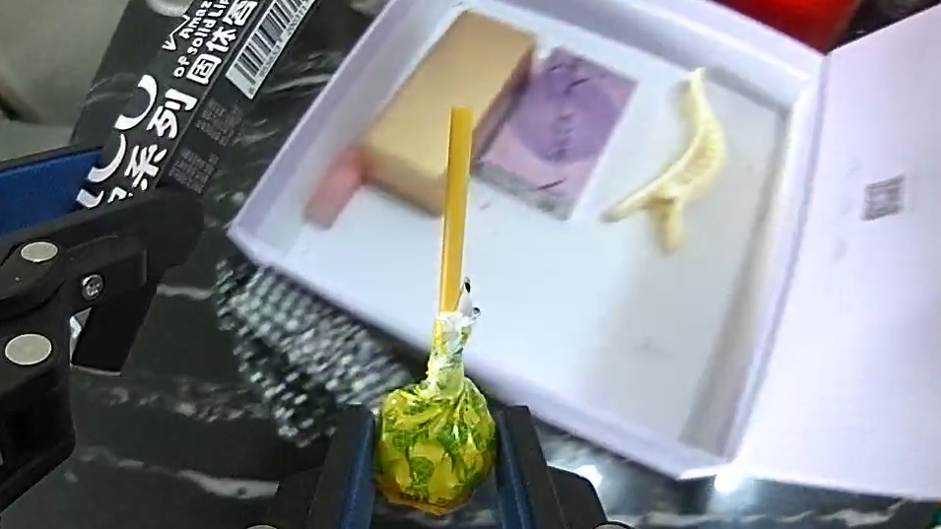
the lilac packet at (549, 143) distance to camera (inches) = 11.5
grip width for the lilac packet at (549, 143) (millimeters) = 50
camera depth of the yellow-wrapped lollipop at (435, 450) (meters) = 0.105
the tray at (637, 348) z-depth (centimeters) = 26.9
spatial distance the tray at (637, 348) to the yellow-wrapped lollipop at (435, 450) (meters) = 0.189
